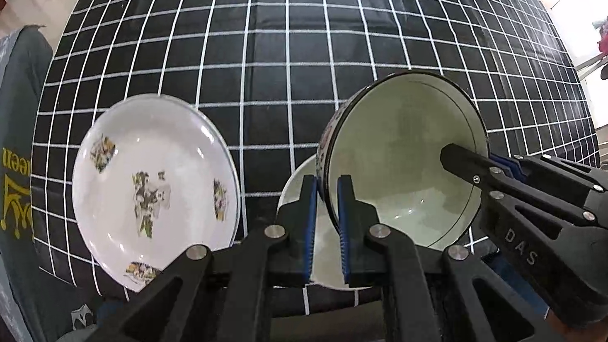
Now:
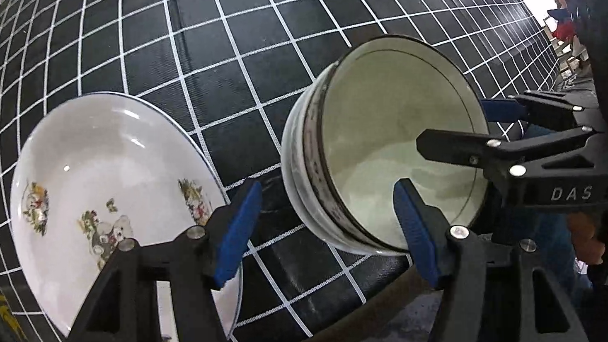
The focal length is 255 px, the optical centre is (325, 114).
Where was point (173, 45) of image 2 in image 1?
[242, 75]
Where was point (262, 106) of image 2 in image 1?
[293, 147]
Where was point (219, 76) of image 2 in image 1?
[269, 114]
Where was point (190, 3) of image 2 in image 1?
[265, 41]
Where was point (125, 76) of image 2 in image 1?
[200, 85]
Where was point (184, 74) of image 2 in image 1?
[244, 101]
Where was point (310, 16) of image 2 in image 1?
[359, 82]
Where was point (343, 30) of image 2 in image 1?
hidden
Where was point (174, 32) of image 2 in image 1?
[246, 63]
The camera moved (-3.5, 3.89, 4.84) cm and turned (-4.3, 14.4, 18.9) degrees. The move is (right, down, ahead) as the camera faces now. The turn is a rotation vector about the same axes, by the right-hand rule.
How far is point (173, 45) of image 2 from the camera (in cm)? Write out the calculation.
Match in image 1: (242, 75)
Lens distortion: too large to triangulate
Depth by eye ≈ 18.2 cm
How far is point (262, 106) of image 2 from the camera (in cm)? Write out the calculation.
Match in image 1: (293, 147)
Lens distortion: small
Without the rotation = (293, 147) rotated by (4.3, -14.4, -18.9) degrees = (236, 149)
Parallax in y = 149 - 106 = 43 px
Pixels from centre = 149 - 114 = 35 px
Depth = (focal length × move down - pixels from centre × move ahead) / parallax = (255 × 3.89 - 35 × 4.84) / 43 = (991.95 - 169.4) / 43 = 822.55 / 43 = 19.1 cm
